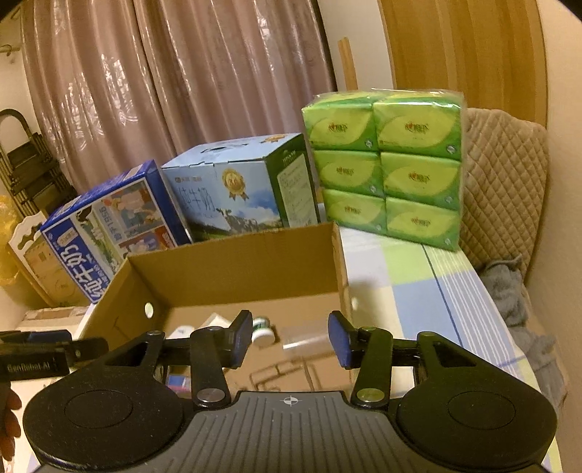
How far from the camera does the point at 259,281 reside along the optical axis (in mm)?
410

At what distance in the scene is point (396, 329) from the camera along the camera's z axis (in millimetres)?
346

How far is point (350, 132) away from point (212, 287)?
0.34 meters

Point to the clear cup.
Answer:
[306, 342]

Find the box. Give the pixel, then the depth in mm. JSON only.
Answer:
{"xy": [233, 266], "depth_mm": 393}

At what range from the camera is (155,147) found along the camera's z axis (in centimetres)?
129.3

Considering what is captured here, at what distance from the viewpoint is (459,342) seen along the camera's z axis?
11.79 inches

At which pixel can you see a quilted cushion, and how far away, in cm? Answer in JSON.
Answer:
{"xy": [506, 189], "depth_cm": 51.5}

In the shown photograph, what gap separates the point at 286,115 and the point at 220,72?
0.41 meters

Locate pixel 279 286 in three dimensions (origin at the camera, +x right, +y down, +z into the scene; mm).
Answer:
(-15, 53, 414)

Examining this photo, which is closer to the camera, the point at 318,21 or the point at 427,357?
the point at 427,357

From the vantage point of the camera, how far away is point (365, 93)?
38.1 cm

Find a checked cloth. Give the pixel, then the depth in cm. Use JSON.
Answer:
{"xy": [411, 284], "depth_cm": 39.9}

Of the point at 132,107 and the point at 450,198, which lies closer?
the point at 450,198

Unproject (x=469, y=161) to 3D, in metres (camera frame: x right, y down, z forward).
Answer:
(0.404, -0.202, 0.491)

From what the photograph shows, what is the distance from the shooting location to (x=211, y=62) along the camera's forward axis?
1.07m

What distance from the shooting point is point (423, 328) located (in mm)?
334

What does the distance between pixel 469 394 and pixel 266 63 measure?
52.41 inches

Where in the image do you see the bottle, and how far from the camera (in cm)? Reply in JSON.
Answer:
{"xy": [263, 331], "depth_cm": 36.5}

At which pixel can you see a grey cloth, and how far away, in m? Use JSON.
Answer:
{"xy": [509, 291], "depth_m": 0.558}

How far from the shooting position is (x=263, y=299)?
435mm

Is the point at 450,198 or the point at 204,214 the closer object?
the point at 450,198

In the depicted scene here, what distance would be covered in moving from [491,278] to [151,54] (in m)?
1.67
